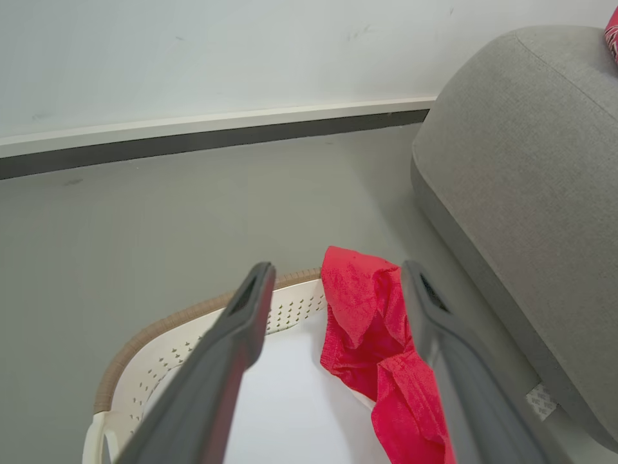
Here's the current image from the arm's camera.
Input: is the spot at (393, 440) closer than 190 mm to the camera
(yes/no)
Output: No
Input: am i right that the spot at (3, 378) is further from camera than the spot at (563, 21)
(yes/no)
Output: No
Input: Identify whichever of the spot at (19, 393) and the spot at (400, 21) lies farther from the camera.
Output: The spot at (400, 21)
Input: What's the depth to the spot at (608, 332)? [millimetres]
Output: 306 mm
